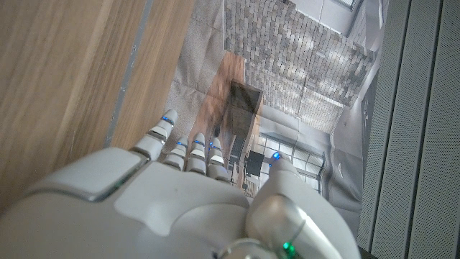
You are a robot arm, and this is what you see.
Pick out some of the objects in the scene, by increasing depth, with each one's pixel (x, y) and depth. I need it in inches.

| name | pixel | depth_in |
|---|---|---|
| light wooden panel | [166, 28] | 14.0 |
| black monitor | [254, 160] | 22.6 |
| window | [309, 165] | 24.2 |
| gray perforated panel | [393, 222] | 43.1 |
| gray perforated panel | [394, 32] | 55.7 |

